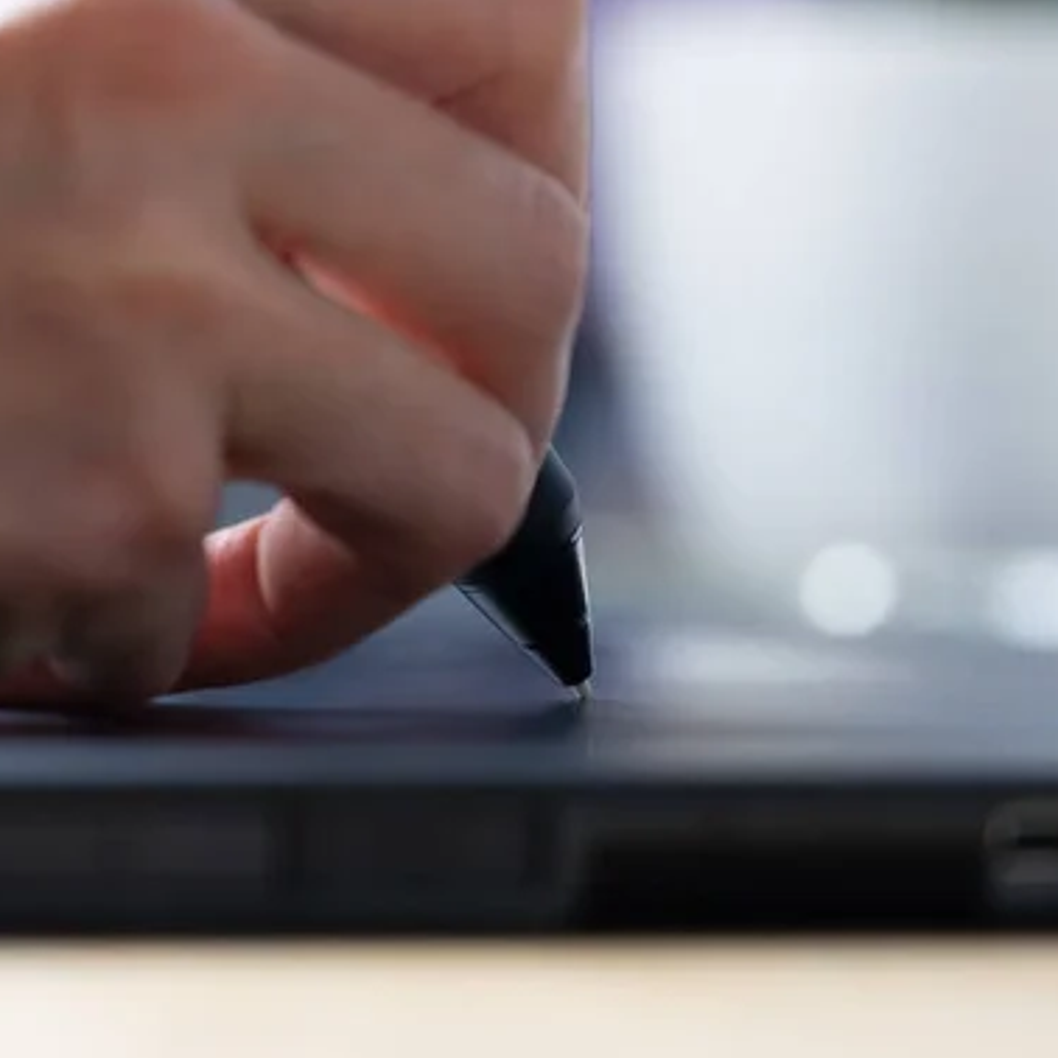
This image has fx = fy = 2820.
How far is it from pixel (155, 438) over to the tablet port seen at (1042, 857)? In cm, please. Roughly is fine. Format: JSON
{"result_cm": 9}
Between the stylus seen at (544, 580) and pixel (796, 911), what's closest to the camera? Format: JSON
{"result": "pixel (796, 911)"}
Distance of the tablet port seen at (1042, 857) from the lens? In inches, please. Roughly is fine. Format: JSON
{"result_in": 10}
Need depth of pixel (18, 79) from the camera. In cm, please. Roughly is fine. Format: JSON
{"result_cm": 27}
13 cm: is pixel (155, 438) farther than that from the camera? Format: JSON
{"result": true}
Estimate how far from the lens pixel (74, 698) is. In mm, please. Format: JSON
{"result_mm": 302}
